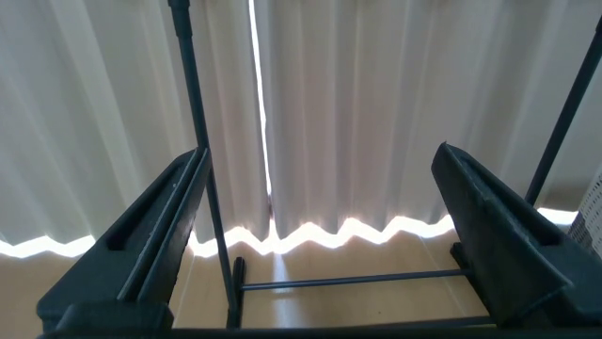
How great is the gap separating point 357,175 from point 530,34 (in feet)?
2.002

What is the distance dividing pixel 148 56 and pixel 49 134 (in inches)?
16.16

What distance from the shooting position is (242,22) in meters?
0.762

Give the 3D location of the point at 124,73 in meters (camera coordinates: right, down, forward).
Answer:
(-0.469, -0.254, 0.819)

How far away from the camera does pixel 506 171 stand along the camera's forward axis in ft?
3.424

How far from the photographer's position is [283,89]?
0.868 meters

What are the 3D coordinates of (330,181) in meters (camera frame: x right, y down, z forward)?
(0.105, 0.042, 1.017)

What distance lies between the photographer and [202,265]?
3.476 ft

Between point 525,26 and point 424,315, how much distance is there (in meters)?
0.841

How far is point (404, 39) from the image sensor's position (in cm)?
79.6

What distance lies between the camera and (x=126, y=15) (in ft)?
2.475

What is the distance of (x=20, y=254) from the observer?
3.742ft

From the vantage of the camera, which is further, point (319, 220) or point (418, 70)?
point (319, 220)

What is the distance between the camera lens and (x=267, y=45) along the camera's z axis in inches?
30.96

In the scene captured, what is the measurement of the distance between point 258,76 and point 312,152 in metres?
0.288

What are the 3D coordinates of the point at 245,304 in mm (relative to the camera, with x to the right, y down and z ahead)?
(-163, 418, 935)

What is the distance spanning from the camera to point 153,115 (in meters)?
0.894

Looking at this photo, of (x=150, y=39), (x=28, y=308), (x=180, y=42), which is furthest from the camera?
(x=28, y=308)

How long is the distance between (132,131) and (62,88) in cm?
20.7

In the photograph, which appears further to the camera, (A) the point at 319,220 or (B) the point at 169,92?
(A) the point at 319,220

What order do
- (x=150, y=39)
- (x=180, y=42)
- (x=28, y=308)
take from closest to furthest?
(x=180, y=42)
(x=150, y=39)
(x=28, y=308)

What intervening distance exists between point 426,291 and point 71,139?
1.188 metres

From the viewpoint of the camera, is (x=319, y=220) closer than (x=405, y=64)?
No
